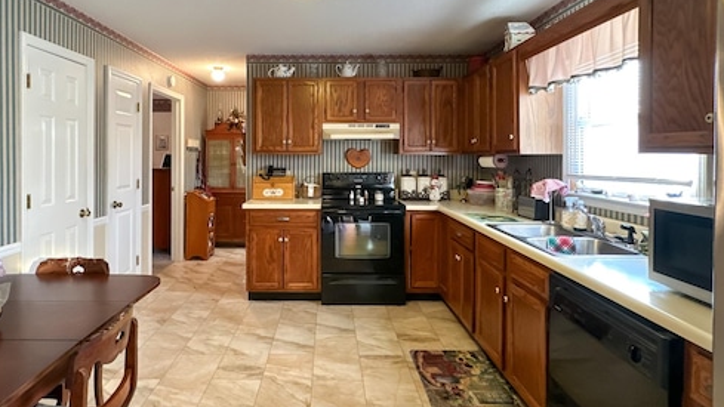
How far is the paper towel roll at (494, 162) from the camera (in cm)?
397.9
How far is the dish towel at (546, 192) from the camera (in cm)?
288.7
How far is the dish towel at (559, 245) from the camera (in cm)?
228.1
